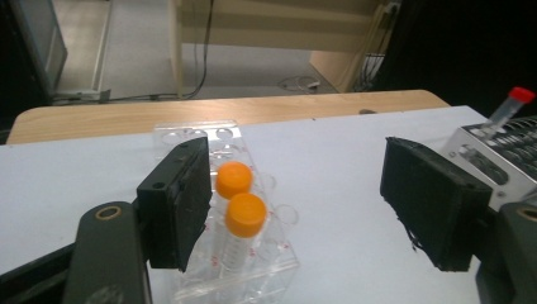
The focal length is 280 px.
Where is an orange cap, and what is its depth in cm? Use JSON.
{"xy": [247, 209], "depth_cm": 13.8}
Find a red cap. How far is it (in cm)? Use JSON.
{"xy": [521, 94], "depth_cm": 32.5}
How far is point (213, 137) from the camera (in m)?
0.255
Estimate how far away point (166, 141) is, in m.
0.239
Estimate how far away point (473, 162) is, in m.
0.349
